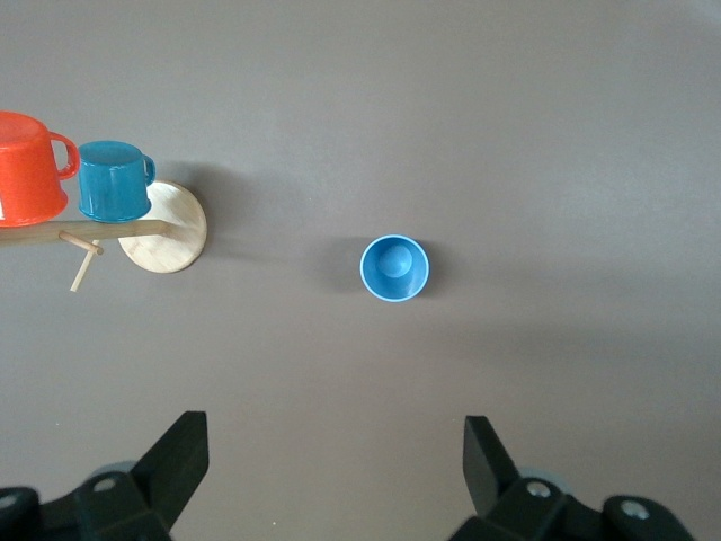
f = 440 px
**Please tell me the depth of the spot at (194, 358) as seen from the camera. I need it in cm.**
65.3 centimeters.

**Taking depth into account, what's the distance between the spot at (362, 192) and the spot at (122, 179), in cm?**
29.2 centimeters.

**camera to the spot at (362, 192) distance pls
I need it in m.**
0.604 meters.

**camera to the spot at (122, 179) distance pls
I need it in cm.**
47.3 centimeters.

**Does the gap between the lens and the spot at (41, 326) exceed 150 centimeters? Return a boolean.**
False

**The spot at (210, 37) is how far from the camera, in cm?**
59.0 centimeters.

